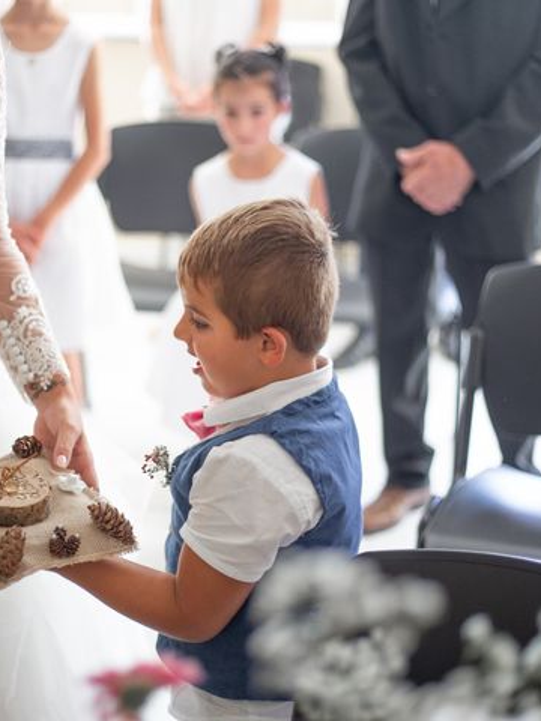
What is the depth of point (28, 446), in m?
1.731
